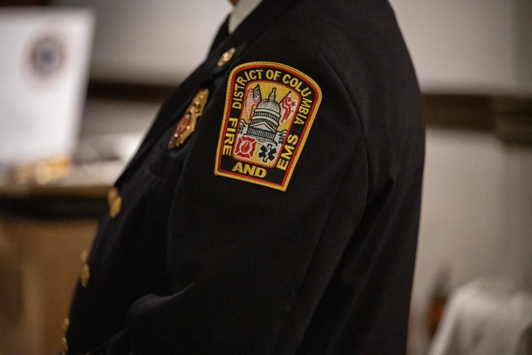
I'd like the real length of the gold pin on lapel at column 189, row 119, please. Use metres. 0.065 metres
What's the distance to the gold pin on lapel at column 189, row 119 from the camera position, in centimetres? 73.6 centimetres
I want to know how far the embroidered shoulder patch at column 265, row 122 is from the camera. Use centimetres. 65.8 centimetres
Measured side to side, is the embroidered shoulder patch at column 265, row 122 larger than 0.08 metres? Yep
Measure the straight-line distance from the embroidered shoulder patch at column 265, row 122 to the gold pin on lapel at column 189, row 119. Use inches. 4.2 inches
